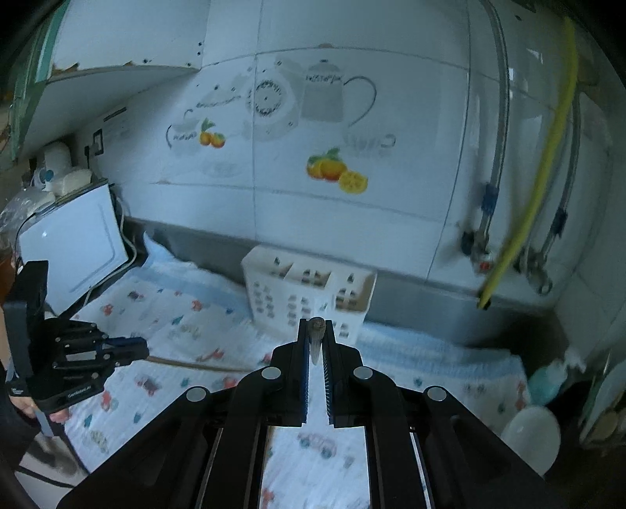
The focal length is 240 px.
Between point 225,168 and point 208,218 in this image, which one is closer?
point 225,168

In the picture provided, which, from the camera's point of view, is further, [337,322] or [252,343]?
[252,343]

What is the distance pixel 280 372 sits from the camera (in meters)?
0.08

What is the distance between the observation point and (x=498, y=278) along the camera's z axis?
12.67 inches

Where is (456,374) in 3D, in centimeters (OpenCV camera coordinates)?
(25.5, 19.3, 34.0)

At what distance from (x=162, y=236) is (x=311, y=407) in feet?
1.75

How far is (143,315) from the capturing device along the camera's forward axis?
0.41 meters

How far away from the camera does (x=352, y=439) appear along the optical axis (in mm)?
262

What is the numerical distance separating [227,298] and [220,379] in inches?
7.44

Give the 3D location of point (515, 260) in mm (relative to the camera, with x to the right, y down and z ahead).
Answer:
(350, -9, 304)

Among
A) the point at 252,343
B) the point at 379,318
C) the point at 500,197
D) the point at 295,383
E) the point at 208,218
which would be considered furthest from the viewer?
the point at 208,218

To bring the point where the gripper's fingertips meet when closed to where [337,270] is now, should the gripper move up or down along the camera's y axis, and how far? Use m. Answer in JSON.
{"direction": "up", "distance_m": 0.029}

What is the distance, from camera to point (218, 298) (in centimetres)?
47.6

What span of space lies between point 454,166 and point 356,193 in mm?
159

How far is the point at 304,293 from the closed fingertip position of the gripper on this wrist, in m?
0.20

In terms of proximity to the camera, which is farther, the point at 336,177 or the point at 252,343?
the point at 252,343

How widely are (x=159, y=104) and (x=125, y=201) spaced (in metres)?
0.34

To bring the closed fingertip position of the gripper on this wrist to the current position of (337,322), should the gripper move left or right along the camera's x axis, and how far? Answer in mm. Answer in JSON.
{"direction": "right", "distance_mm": 36}

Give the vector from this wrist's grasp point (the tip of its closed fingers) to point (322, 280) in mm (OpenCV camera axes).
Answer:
(15, -14, 252)

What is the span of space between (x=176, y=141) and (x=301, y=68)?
301 mm

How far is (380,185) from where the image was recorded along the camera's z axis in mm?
338

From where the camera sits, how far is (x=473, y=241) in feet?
0.99

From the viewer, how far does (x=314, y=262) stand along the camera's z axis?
376 millimetres

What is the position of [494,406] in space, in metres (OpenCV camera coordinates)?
(0.313, 0.240, 0.269)

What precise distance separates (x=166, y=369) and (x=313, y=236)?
35.0cm

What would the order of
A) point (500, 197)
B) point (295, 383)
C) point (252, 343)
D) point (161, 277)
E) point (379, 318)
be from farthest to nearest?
point (161, 277) → point (379, 318) → point (252, 343) → point (500, 197) → point (295, 383)

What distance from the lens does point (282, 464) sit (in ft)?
0.74
